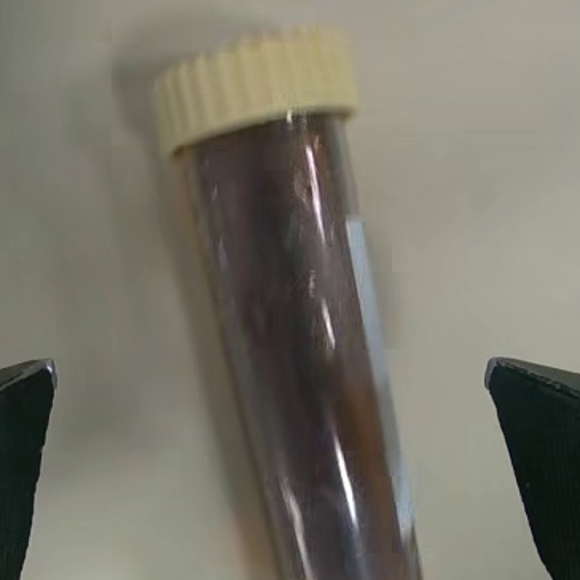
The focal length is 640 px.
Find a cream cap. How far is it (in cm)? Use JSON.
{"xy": [258, 88], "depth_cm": 10.5}
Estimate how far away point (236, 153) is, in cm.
10.7
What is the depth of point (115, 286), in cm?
13.2
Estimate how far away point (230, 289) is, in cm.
11.5
